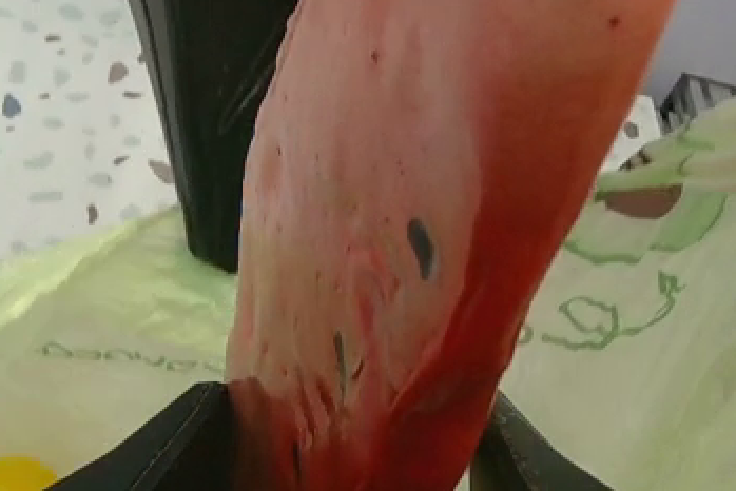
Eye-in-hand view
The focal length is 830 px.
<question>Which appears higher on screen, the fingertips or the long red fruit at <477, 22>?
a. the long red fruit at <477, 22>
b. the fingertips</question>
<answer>a</answer>
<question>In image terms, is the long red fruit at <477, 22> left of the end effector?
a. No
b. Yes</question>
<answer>a</answer>
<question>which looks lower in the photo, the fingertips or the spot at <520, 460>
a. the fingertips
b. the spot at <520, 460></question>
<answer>b</answer>
